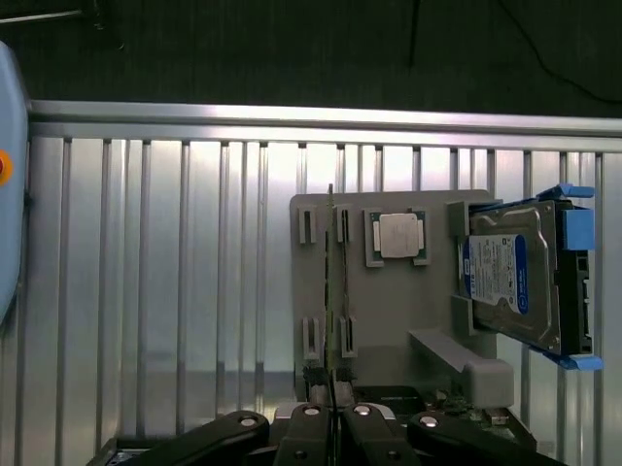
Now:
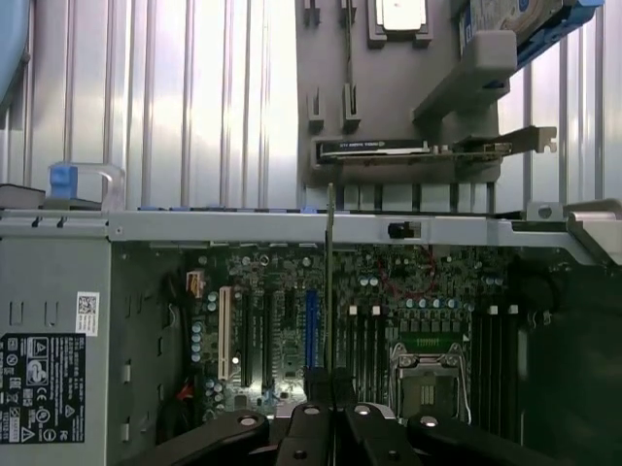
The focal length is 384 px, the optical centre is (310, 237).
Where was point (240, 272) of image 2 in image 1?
out of view
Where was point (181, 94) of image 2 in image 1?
[175, 316]
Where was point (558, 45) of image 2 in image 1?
hidden
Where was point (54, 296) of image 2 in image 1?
out of view
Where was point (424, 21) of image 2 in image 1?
[422, 247]
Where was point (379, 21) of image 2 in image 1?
[376, 248]
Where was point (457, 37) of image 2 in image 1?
[455, 256]
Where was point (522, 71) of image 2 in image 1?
hidden
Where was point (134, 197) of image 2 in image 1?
[129, 422]
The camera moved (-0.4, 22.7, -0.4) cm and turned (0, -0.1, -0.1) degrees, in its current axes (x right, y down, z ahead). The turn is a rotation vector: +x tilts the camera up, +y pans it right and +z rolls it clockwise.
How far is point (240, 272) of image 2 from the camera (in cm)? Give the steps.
In image 1: out of view, so can't triangulate
Depth by eye: about 37.2 cm
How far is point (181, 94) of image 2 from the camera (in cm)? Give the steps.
In image 1: (175, 316)
Lens distortion: small
Without the rotation = (175, 316) rotated by (0, 0.1, 0.1) degrees = (176, 316)
Shift in y = 316 - 94 = 222 px
Pixels from centre = 316 - 237 = 79 px
Depth = (focal length * move down - pixels from centre * move ahead) / shift = (384 * 22.7 - 79 * (-0.4)) / 222 = (8716.8 - (-31.6)) / 222 = 8748.4 / 222 = 39.4 cm
